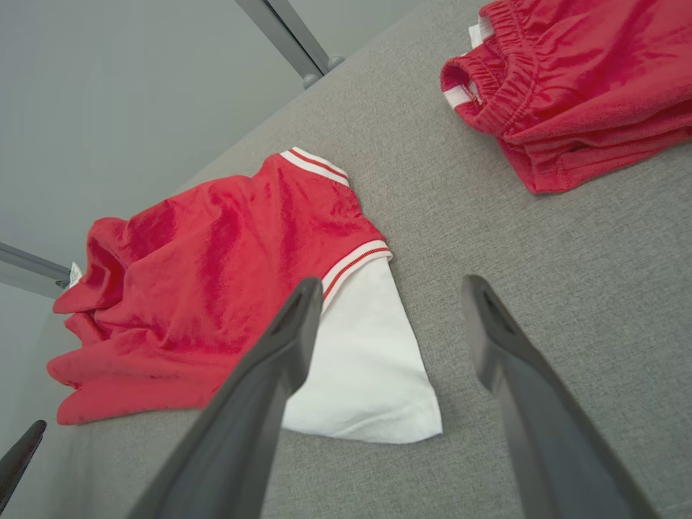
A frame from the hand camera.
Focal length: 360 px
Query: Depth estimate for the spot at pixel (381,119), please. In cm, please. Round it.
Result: 31 cm
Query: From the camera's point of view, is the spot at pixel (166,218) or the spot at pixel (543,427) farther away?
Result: The spot at pixel (166,218)
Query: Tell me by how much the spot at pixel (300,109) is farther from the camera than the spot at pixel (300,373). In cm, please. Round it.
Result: 34 cm
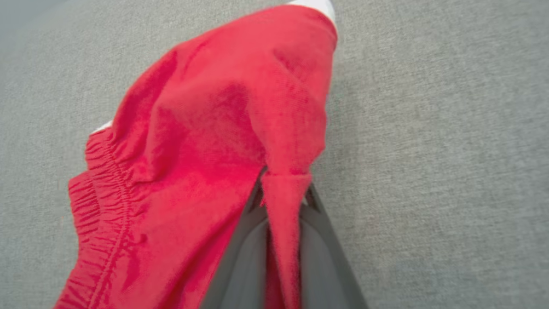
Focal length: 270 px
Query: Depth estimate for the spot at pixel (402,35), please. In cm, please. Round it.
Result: 16 cm
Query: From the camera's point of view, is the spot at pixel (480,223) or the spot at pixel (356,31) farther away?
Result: The spot at pixel (356,31)
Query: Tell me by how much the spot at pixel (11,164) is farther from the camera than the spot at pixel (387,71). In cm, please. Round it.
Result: 9 cm
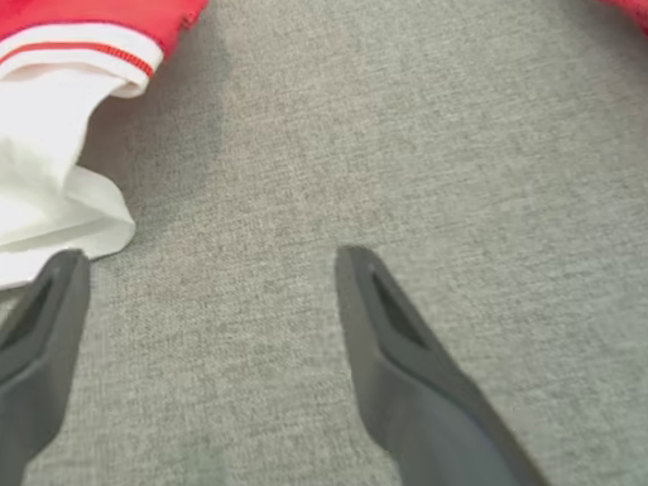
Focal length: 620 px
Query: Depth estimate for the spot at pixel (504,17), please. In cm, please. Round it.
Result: 22 cm
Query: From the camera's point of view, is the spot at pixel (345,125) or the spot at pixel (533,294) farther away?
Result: The spot at pixel (345,125)
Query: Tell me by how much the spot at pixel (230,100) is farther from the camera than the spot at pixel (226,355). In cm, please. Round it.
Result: 5 cm
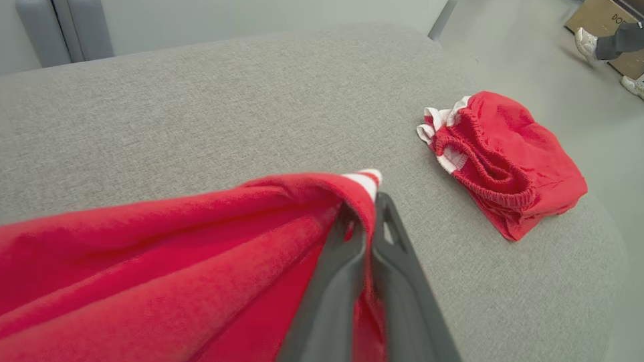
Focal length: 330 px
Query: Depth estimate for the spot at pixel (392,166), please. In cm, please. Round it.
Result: 30 cm
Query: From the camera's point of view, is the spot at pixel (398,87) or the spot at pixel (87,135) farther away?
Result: The spot at pixel (398,87)
